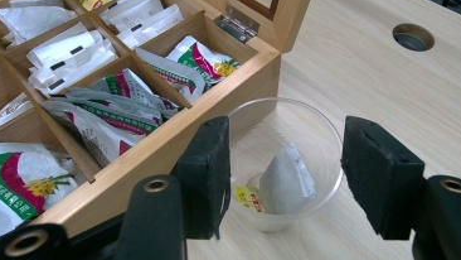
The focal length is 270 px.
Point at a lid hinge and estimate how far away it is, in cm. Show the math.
Location: (234, 20)
Edges: (231, 35), (245, 14)
Size in the image = √((245 - 231)² + (35 - 14)²) = 25 px
True size ≈ 2.0 cm
Distance from the camera = focal length × true size / size in the image = 270 × 2.0 / 25 = 21.6 cm
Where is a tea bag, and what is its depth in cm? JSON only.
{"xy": [286, 181], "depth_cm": 18.1}
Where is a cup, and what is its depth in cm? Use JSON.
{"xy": [273, 121], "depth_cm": 17.9}
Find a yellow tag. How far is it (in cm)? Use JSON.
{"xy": [247, 192], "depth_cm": 21.5}
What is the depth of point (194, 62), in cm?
22.1
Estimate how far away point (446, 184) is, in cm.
6.7
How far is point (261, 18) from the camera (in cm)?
21.2
